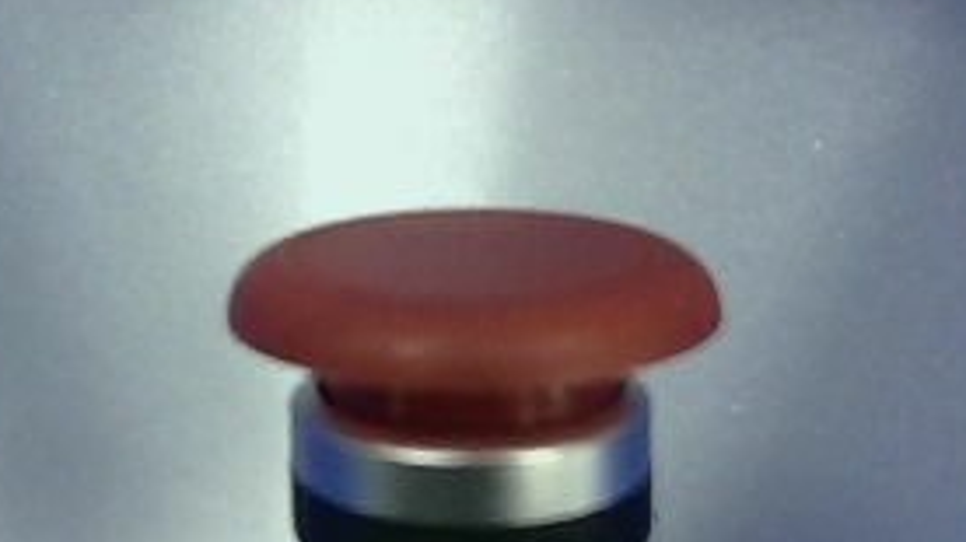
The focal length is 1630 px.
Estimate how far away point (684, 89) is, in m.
0.198
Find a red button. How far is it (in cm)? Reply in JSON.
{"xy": [446, 323], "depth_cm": 13.3}
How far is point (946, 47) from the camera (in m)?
0.196
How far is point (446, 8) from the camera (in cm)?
19.6
